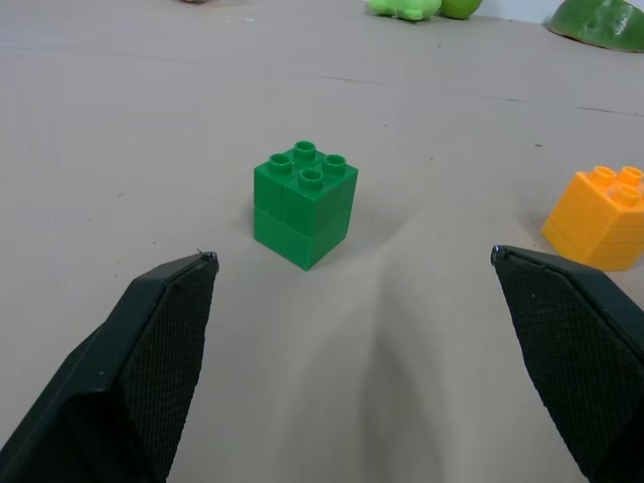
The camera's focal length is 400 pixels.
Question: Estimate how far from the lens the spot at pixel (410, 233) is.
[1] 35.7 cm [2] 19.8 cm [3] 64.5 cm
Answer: [2]

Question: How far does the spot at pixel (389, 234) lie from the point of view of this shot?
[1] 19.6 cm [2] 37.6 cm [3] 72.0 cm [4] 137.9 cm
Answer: [1]

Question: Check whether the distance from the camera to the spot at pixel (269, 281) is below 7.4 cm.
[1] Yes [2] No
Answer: [2]

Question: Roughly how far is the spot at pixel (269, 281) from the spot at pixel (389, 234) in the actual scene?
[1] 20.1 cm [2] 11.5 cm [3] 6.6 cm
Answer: [3]

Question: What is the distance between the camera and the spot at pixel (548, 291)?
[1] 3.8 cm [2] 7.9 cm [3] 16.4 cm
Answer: [2]

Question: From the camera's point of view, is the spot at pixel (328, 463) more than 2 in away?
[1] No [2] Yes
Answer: [2]

